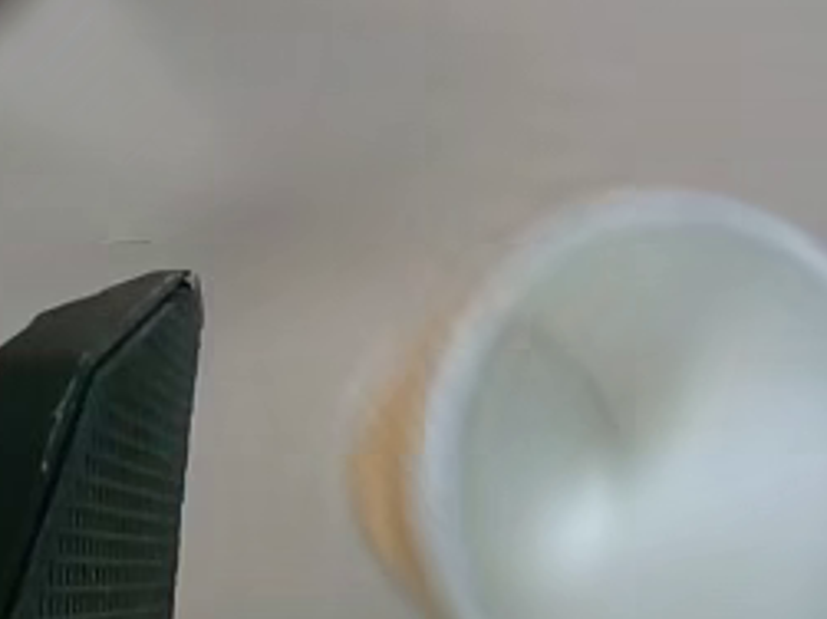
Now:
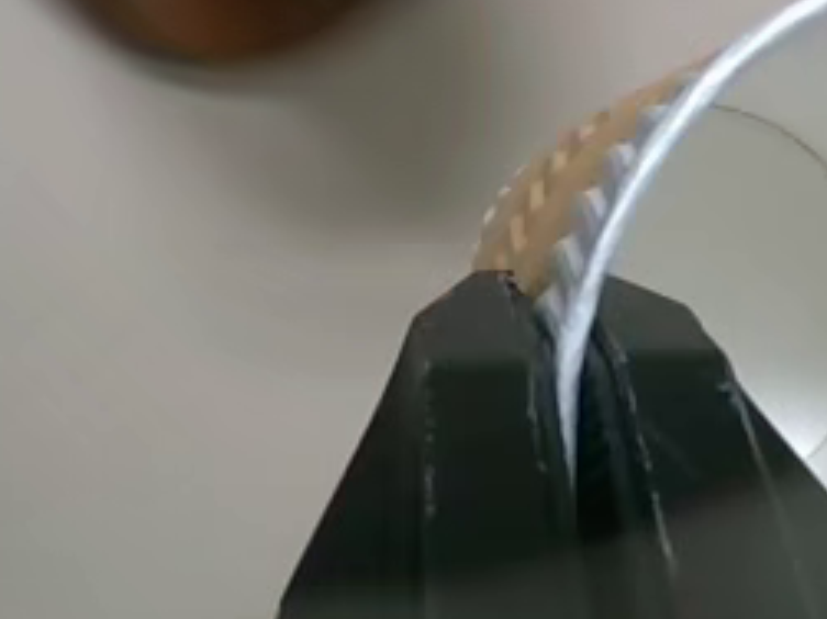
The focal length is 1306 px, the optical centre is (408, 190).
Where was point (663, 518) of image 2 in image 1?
on the gripper
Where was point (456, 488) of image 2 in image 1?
on the gripper
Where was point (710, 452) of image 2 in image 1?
on the gripper
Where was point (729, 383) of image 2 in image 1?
on the gripper
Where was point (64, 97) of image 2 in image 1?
out of view
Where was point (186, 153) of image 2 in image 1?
out of view
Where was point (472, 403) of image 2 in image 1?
on the gripper
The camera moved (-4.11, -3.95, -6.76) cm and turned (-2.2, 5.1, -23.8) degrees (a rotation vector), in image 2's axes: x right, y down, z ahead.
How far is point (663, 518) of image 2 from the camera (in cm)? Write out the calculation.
Same point in image 1: it moves with the camera, so can't triangulate
Depth ≈ 6.5 cm
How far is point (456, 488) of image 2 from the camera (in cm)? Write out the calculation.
Same point in image 1: it moves with the camera, so can't triangulate
Depth ≈ 6.7 cm
